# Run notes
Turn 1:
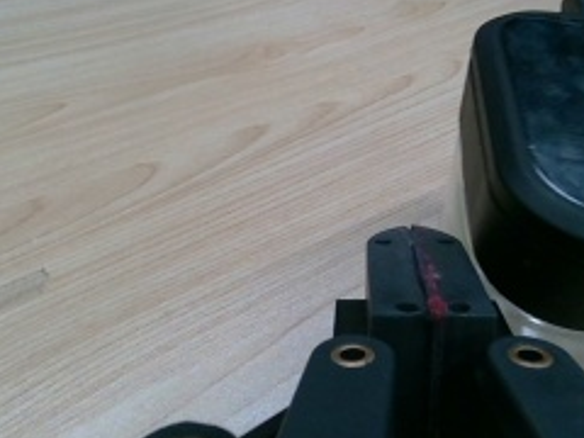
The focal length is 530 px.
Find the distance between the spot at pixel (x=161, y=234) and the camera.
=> 19.1 cm
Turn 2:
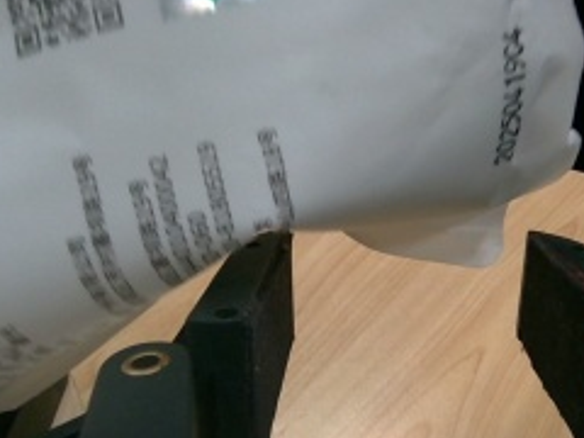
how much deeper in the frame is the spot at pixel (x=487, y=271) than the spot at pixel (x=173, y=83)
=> 20.0 cm
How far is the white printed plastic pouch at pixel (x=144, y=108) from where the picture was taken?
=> 7.5 cm
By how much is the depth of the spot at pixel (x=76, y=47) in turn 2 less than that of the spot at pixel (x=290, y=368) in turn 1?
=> 7.5 cm
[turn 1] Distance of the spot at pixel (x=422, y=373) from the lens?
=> 7.8 cm
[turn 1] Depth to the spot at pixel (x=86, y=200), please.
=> 20.5 cm
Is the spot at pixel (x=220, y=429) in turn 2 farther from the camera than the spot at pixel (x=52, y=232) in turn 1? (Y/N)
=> N
